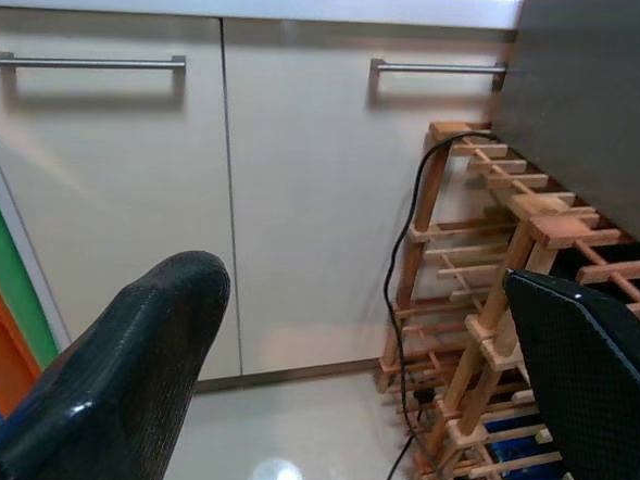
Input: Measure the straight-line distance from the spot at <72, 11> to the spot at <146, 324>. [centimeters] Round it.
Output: 54 cm
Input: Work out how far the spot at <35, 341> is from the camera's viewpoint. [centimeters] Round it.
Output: 71 cm
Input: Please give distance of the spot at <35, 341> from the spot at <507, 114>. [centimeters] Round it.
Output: 79 cm
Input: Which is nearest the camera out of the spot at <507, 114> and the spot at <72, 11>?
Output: the spot at <72, 11>
